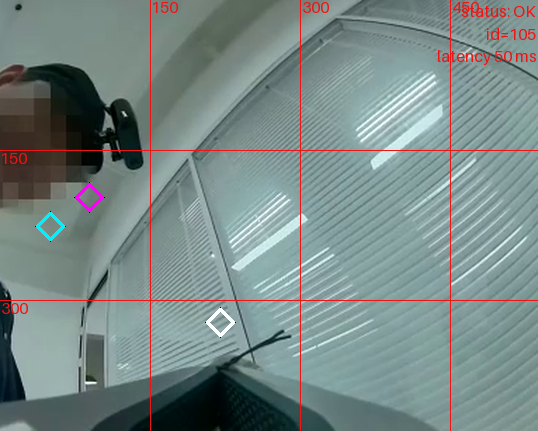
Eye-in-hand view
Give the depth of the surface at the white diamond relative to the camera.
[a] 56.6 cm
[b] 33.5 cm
[a] 56.6 cm
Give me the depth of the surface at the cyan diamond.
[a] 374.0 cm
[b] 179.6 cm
[b] 179.6 cm
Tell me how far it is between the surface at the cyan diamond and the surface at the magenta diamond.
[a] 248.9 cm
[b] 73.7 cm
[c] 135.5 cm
[b] 73.7 cm
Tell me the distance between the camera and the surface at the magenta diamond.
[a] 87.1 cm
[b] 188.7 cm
[b] 188.7 cm
